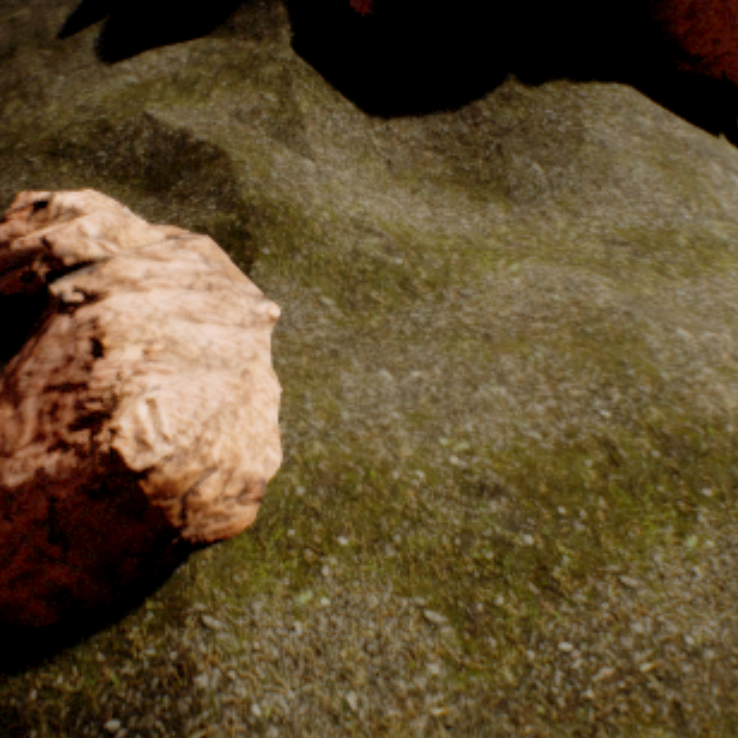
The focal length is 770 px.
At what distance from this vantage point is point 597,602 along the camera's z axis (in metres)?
5.86

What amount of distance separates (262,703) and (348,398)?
2501 mm

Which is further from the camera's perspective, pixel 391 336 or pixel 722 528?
pixel 391 336

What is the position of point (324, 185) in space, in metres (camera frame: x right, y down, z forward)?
(-0.53, -2.15, 8.66)

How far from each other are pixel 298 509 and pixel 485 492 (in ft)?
4.92

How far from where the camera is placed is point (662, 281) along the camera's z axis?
8.63 meters

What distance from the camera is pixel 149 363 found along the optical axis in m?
5.94

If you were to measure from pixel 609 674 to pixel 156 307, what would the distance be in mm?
4403

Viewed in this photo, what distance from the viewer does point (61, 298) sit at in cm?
691

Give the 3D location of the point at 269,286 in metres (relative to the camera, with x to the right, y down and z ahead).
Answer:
(-1.01, -0.86, 7.58)

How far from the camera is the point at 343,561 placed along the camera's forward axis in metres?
5.66

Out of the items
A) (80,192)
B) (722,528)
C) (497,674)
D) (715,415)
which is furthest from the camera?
(80,192)

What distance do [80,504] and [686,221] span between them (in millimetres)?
8067

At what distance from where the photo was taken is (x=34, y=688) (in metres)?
5.00

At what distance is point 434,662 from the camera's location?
543cm

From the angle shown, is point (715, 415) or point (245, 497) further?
point (715, 415)

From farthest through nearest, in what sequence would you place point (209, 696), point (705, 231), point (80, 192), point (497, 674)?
point (705, 231)
point (80, 192)
point (497, 674)
point (209, 696)

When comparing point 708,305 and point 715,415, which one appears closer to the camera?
point 715,415

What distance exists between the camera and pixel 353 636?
5.38 meters

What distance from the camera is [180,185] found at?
336 inches

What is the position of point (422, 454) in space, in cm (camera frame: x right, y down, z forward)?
(41, 65, 641)

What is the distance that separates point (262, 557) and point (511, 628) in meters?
1.79

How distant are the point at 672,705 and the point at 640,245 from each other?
5394mm
